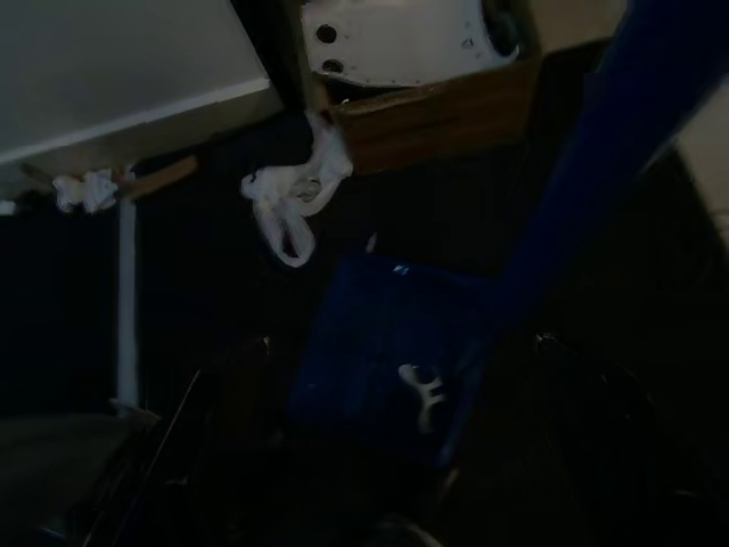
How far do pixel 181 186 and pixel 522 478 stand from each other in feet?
2.215

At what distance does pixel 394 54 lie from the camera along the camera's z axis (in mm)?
615

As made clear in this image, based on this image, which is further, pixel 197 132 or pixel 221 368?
pixel 197 132

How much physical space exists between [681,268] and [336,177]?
486mm

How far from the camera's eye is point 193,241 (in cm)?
75.2

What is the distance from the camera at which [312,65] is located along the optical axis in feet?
1.933

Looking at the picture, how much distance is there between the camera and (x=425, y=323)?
633 mm

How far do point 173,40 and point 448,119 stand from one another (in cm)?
38.9

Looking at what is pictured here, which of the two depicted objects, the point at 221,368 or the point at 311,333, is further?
the point at 311,333

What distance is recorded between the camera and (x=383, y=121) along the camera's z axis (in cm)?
60.3

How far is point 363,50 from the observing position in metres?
0.610

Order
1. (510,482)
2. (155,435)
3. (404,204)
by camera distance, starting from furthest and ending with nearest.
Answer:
1. (404,204)
2. (510,482)
3. (155,435)

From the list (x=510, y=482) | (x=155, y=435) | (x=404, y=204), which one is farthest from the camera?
(x=404, y=204)

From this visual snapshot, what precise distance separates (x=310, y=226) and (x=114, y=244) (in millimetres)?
344

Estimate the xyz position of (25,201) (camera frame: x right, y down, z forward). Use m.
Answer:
(-0.603, -0.126, 0.840)

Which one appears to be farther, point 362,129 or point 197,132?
point 197,132

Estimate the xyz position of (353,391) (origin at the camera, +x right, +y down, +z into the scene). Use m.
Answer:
(-0.009, 0.162, 0.625)

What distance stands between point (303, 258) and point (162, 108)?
1.089 ft

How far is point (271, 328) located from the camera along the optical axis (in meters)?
0.680

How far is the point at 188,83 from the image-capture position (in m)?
0.701

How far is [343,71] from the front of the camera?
1.941 feet

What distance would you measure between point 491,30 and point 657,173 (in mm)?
304

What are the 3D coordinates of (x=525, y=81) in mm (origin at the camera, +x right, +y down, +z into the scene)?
(206, -235, 572)
